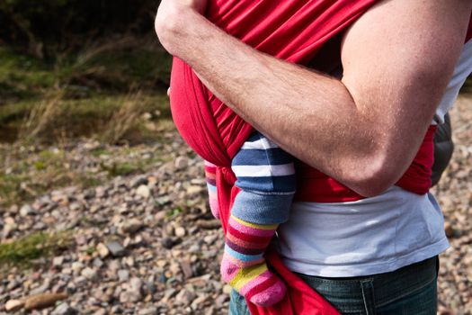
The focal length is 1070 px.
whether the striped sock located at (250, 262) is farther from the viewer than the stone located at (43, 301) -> No.
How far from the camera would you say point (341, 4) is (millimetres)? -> Estimated at 1111 mm.
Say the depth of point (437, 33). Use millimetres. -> 1066 mm, roughly.
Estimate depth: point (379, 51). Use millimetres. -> It's 1075 mm away.
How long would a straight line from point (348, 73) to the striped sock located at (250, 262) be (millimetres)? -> Roughly 289 mm.
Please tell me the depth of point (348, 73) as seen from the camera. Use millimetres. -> I'd say 1098 mm.
